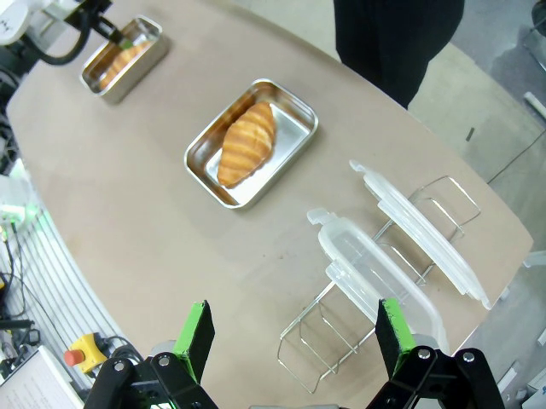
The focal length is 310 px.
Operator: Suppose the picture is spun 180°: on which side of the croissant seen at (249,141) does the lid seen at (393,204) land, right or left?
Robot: Left.
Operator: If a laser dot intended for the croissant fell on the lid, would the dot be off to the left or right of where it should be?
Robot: Right.
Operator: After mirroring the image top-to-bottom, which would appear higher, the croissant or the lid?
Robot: The lid.
